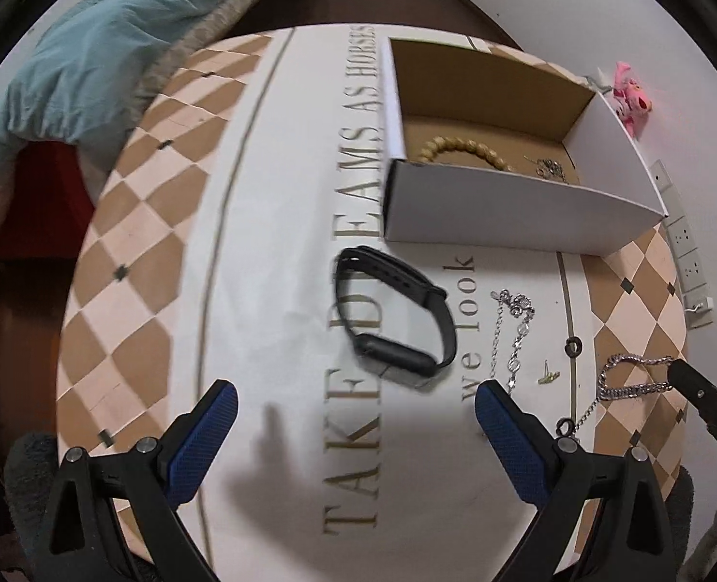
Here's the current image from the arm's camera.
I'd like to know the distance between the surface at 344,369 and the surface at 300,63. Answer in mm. 289
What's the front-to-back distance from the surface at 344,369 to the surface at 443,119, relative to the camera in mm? 52
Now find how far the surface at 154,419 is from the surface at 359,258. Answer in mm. 158
